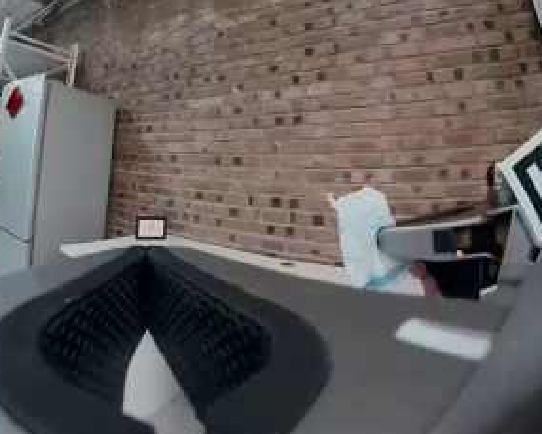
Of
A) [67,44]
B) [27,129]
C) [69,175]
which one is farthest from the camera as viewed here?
[67,44]

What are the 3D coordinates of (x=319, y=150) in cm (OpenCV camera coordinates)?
(20.7, -26.3, 123.5)

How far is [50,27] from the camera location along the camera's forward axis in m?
1.705

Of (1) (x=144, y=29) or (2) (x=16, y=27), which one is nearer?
(1) (x=144, y=29)

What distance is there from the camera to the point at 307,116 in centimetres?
122.6

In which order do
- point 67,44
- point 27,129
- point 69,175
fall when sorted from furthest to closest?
point 67,44
point 69,175
point 27,129

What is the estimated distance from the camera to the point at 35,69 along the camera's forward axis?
1498mm

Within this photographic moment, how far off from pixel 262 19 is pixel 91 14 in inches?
59.40

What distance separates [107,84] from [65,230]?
1.025 metres

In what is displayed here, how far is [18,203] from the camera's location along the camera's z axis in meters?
1.033

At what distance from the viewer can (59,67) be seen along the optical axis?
5.001 ft

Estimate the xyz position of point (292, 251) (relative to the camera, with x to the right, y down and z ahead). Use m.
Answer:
(0.092, 0.143, 1.323)

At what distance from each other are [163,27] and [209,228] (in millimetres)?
1206

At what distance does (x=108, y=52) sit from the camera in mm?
1504

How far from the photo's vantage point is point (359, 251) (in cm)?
29.5

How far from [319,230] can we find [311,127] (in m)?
0.420

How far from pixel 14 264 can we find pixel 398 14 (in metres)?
2.113

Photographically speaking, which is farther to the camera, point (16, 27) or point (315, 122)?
point (16, 27)

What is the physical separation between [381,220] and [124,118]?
1.664m

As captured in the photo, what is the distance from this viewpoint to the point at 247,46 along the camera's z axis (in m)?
1.245

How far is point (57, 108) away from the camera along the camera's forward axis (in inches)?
41.16

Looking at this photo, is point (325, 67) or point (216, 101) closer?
point (325, 67)

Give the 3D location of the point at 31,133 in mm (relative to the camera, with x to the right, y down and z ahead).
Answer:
(-1080, -316, 967)
